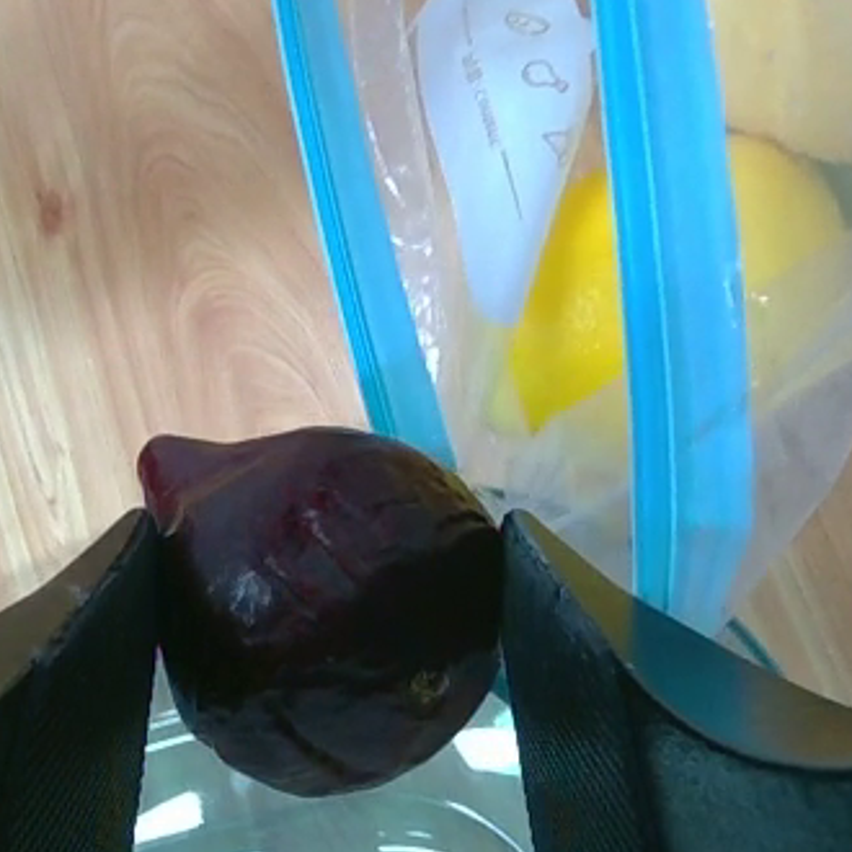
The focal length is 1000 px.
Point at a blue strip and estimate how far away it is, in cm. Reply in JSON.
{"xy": [659, 94], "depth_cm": 10.3}
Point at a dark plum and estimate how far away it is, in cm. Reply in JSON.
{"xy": [329, 641], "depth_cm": 12.5}
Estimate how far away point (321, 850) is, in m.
0.295
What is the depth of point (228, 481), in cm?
13.6
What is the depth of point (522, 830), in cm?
26.8
